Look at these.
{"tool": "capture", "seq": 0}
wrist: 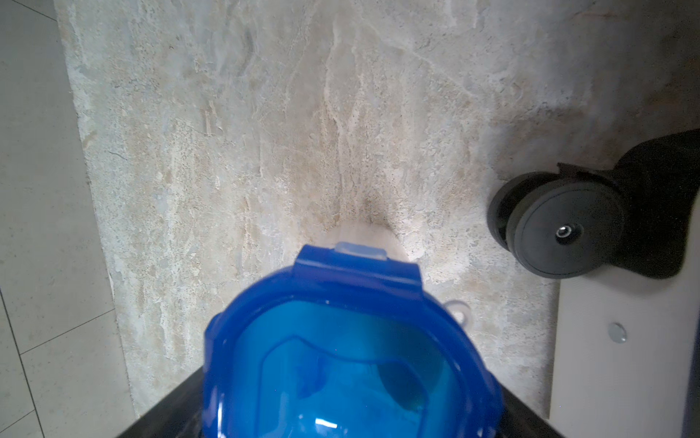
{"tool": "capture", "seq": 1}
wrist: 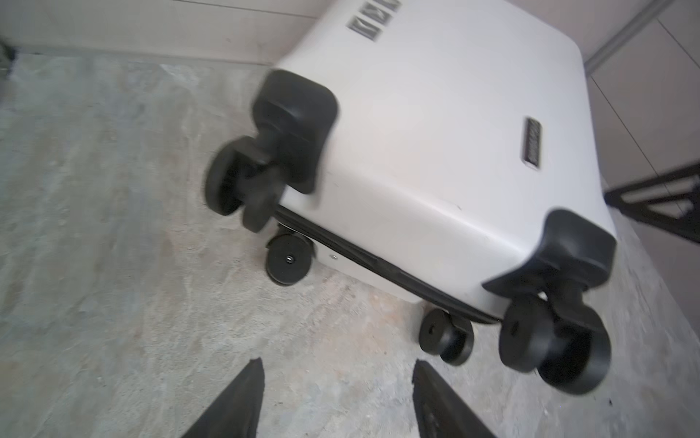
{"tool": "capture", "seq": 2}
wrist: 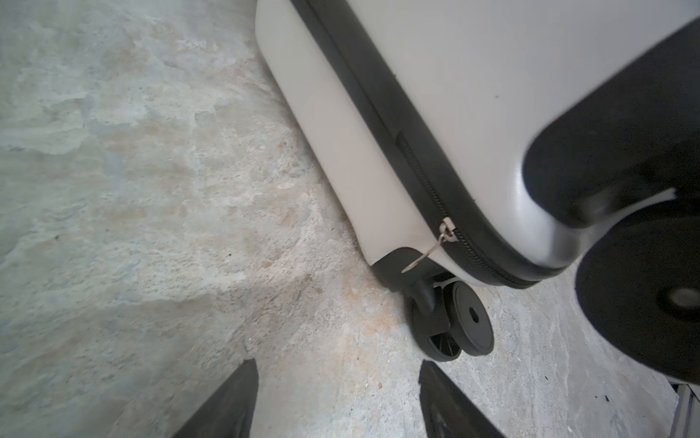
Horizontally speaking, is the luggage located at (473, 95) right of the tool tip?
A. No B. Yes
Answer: B
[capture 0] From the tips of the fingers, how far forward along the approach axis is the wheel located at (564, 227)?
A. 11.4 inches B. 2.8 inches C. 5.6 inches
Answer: B
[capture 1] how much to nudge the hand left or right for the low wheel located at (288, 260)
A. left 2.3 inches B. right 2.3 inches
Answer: A
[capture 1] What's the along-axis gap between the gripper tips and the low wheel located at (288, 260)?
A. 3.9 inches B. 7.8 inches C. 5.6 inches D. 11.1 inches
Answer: B
